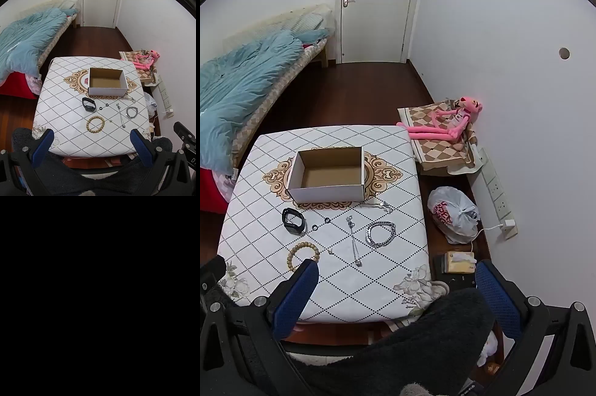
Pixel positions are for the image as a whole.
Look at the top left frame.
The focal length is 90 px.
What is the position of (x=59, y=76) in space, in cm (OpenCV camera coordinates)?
(-21.6, -12.4, 48.3)

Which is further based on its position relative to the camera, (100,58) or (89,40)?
(89,40)

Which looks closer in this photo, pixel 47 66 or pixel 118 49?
pixel 47 66

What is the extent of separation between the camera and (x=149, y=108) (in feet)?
2.511

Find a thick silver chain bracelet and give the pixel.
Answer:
[132, 112]

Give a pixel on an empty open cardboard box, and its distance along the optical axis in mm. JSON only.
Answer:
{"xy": [107, 82], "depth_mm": 490}

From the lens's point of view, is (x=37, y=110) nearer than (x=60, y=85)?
Yes

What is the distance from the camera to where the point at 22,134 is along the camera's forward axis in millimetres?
270

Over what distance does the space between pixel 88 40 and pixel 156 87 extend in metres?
1.410

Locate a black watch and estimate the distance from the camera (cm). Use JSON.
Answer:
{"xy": [89, 104], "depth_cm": 42.4}

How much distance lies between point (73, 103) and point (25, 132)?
270mm

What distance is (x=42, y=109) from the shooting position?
382 mm

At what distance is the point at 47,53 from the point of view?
2.106 ft

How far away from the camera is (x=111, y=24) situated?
1.879 meters

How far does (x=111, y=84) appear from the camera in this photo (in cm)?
48.8

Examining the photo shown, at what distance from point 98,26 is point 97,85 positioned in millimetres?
2395

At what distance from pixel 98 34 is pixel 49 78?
1.800 m

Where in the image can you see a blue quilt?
(20, 45)

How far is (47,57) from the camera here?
3.887 feet

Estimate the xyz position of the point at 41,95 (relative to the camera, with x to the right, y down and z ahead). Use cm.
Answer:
(-29.4, -1.9, 41.6)

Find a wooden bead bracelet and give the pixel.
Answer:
(95, 124)

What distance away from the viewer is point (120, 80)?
489 millimetres

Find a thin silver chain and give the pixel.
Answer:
(121, 115)
